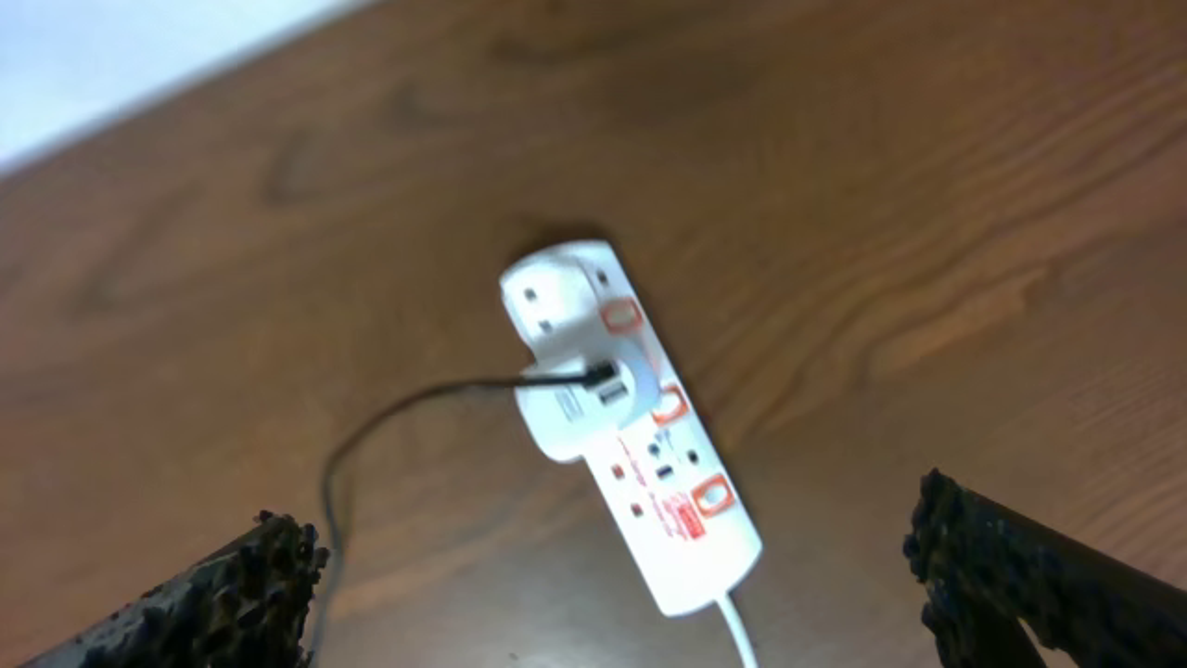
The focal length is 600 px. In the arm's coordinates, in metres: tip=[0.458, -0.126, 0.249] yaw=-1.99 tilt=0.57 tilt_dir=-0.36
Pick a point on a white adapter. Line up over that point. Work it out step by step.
White adapter: at (624, 425)
Spot straight below the gripper: (606, 456)
Error right in the image: about 0.009 m
Error up in the image: about 0.017 m
Image right, in the arm's axes = (cos(yaw), sin(yaw)) = (cos(-1.99), sin(-1.99)) = (-0.407, -0.913)
Image up, in the arm's axes = (-sin(yaw), cos(yaw)) = (0.913, -0.407)
Move = error right * image right + error up * image up = 0.009 * (-0.407, -0.913) + 0.017 * (0.913, -0.407) = (0.012, -0.015) m
Target = tip + move = (0.458, -0.126) + (0.012, -0.015) = (0.470, -0.141) m
Length of the move = sqrt(0.012^2 + (-0.015)^2) = 0.019 m
Lined up before the move (within 0.02 m)? 0.019 < 0.02, so yes
